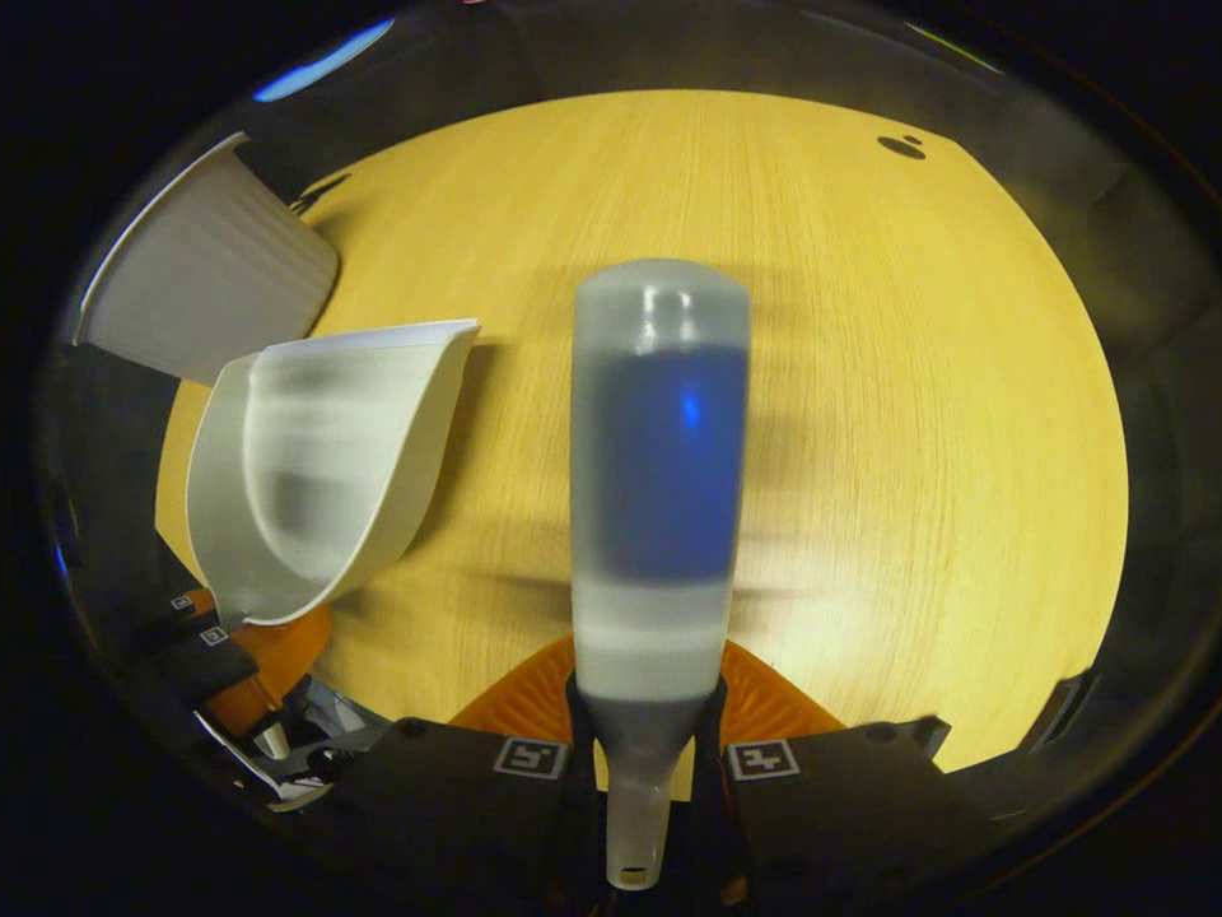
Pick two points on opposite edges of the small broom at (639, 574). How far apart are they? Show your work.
Real size: about 3.4 cm
Edge pixels: (572, 573), (731, 577)
Size in the image = sqrt((731 - 572)^2 + (577 - 573)^2) = 159 px
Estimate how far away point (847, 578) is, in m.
0.158
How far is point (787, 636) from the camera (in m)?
0.159
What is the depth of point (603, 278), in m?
0.073
